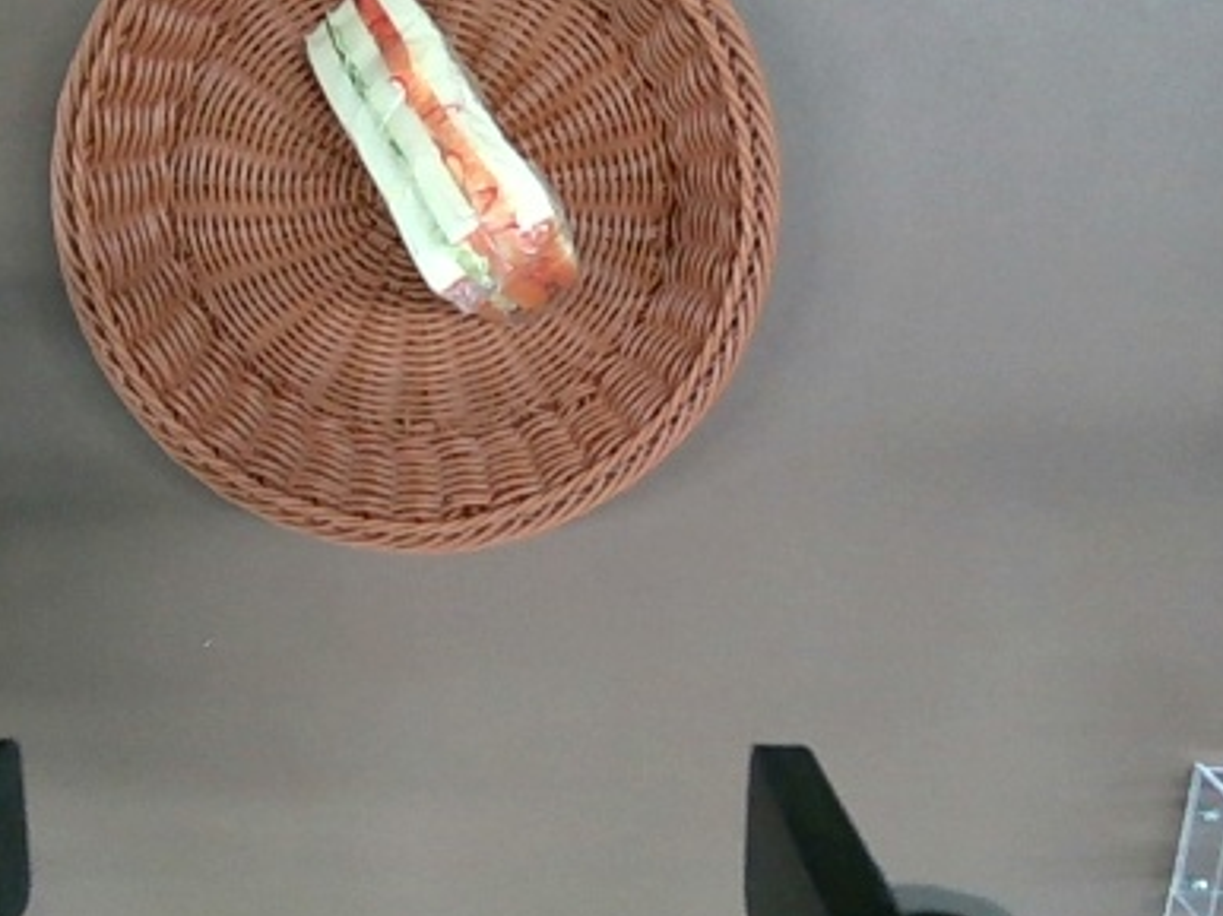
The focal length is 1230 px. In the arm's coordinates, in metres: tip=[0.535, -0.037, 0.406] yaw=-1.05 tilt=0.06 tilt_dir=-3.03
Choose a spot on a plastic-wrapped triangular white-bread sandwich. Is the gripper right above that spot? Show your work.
Plastic-wrapped triangular white-bread sandwich: pixel (473, 210)
Where the gripper would land: (475, 288)
Gap right in the image ~ 0.003 m
Gap up in the image ~ 0.047 m
Image right, in the arm's axes = (cos(yaw), sin(yaw)) = (cos(-1.05), sin(-1.05)) = (0.498, -0.867)
Image up, in the arm's axes = (-sin(yaw), cos(yaw)) = (0.867, 0.498)
Move = gap right * image right + gap up * image up = 0.003 * (0.498, -0.867) + 0.047 * (0.867, 0.498) = (0.042, 0.021) m
Target = tip + move = (0.535, -0.037) + (0.042, 0.021) = (0.577, -0.016) m
Length of the move = sqrt(0.042**2 + 0.021**2) = 0.047 m
Lined up (within 0.02 m)? 0.047 >= 0.02, so no
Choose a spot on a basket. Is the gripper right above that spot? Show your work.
Basket: pixel (258, 312)
Where the gripper would land: (475, 288)
Gap right in the image ~ -0.097 m
Gap up in the image ~ -0.008 m
Image right, in the arm's axes = (cos(yaw), sin(yaw)) = (cos(-1.05), sin(-1.05)) = (0.498, -0.867)
Image up, in the arm's axes = (-sin(yaw), cos(yaw)) = (0.867, 0.498)
Move = gap right * image right + gap up * image up = -0.097 * (0.498, -0.867) + (-0.008) * (0.867, 0.498) = (-0.055, 0.080) m
Target = tip + move = (0.535, -0.037) + (-0.055, 0.080) = (0.480, 0.043) m
Length of the move = sqrt((-0.055)**2 + 0.080**2) = 0.097 m
Lined up (within 0.02 m)? 0.097 >= 0.02, so no
